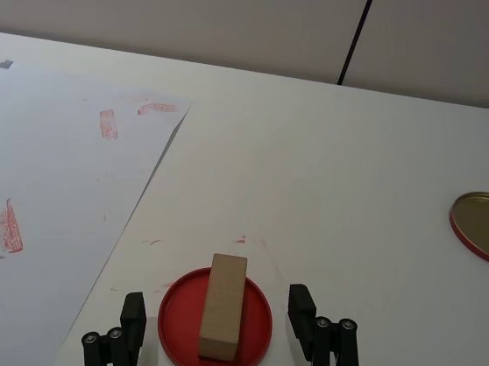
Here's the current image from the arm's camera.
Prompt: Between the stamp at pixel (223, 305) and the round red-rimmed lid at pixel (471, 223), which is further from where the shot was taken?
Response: The more distant is the round red-rimmed lid.

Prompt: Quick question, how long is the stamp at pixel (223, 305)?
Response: 5.1 cm.

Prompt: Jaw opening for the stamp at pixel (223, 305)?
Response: 1.7 cm wide.

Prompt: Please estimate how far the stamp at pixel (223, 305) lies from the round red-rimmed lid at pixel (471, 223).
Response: Estimated: 20.4 cm.

